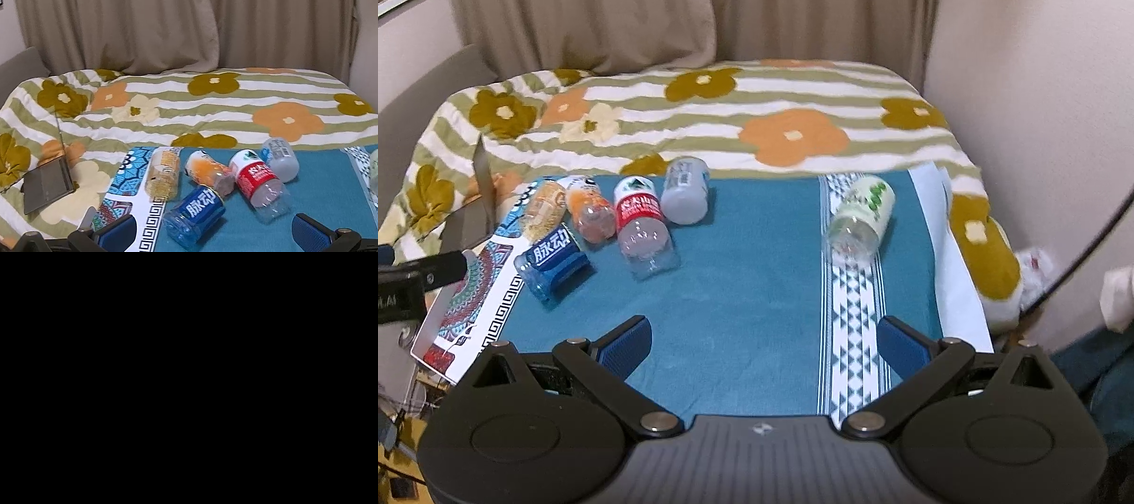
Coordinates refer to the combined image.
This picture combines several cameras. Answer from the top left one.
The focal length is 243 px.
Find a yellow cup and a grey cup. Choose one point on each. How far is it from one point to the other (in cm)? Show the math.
Yellow cup: pixel (163, 176), depth: about 40.5 cm
Grey cup: pixel (279, 158), depth: about 42.2 cm
Offset across the image: about 20.5 cm
Depth offset = 42.2 - 40.5 = 1.7 cm
Total distance = sqrt(offset across the image^2 + depth offset^2) = sqrt(20.5^2 + 1.7^2) = 20.6 cm
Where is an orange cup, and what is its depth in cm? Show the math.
Position in the image: (210, 170)
Opposite edges: (187, 159), (234, 188)
Size in pixels = sqrt((234 - 187)^2 + (188 - 159)^2) = 55 px
Actual size: about 9.8 cm
Distance = focal length * actual size / size in pixels = 243 * 9.8 / 55 = 43.3 cm
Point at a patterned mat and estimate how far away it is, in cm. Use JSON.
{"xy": [128, 196], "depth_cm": 44.7}
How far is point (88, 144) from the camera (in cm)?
91.9
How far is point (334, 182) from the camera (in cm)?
44.2
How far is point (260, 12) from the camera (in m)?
1.24
